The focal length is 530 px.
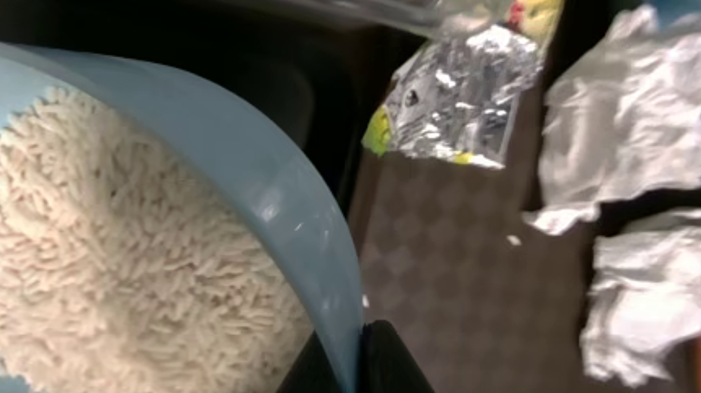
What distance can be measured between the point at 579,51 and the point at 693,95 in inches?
2.89

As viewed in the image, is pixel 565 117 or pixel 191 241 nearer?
pixel 191 241

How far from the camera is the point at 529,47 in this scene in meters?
0.236

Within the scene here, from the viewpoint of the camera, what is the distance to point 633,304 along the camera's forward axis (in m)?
0.260

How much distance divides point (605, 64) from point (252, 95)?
0.474ft

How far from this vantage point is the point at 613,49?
203 millimetres

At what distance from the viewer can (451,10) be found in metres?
0.143

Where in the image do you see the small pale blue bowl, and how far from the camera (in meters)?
[70, 143], 0.110 meters

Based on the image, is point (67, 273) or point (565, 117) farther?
point (565, 117)

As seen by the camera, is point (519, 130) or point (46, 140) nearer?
point (46, 140)

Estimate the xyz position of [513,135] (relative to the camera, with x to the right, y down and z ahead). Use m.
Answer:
(0.078, -0.030, 0.254)

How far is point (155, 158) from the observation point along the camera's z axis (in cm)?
10.8

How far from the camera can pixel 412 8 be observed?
0.136m

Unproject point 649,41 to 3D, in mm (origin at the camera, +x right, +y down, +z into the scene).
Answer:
(113, -59, 194)

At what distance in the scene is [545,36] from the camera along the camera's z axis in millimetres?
240

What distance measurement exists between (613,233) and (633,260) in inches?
1.48

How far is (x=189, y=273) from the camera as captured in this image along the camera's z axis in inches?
4.44

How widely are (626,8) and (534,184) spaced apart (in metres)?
0.090
